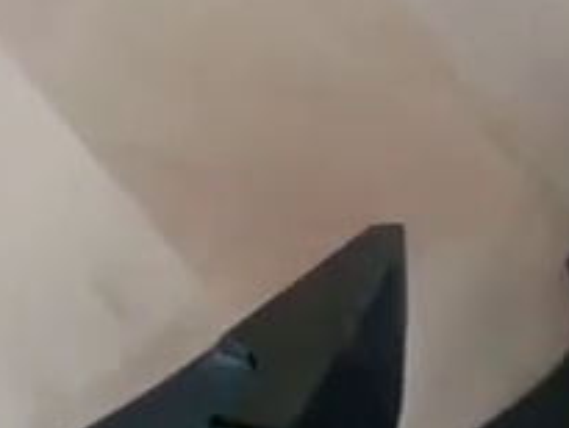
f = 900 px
[request] Estimate depth: point 165,157.
[1] 0.193 meters
[2] 0.069 meters
[3] 0.137 meters
[4] 0.097 meters
[reply] [3] 0.137 meters
[request] How much distance separates the camera from point 328,362?
[1] 0.041 meters
[2] 0.072 meters
[reply] [2] 0.072 meters
[request] At what distance from the camera does point 462,12 appear?
[1] 0.123 meters
[2] 0.066 meters
[reply] [1] 0.123 meters
[request] For the log: distance between point 523,95 and point 326,329?
[1] 0.061 meters
[2] 0.106 meters
[reply] [1] 0.061 meters
[request] Order point 326,329 and point 476,326 by distance to the camera: which is closest?
[1] point 326,329
[2] point 476,326
[reply] [1] point 326,329
[request] Range to point 514,162?
[1] 0.455 meters
[2] 0.127 meters
[3] 0.240 meters
[4] 0.067 meters
[reply] [2] 0.127 meters
